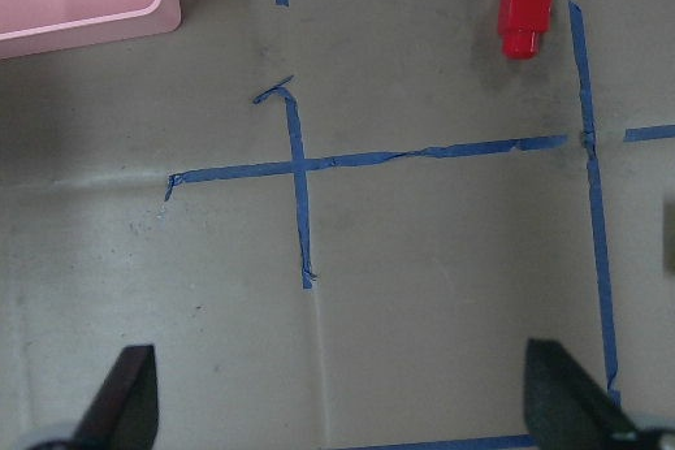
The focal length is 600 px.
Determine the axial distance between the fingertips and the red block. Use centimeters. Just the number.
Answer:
31.9
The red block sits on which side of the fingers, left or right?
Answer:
right
